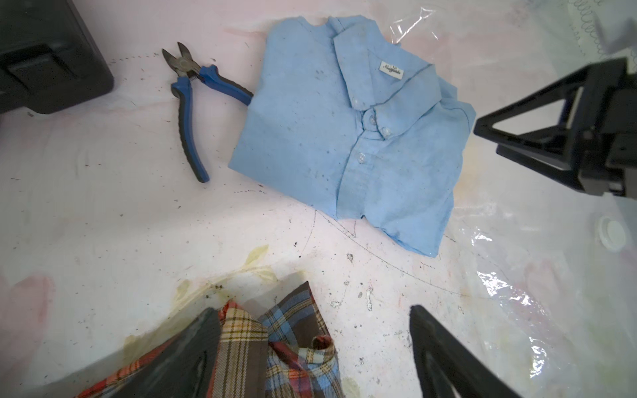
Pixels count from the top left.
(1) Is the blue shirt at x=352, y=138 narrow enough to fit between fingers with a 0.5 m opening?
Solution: Yes.
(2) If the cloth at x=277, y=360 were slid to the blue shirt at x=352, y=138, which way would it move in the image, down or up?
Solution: Up.
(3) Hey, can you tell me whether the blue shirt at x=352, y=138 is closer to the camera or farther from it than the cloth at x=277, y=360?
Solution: Farther.
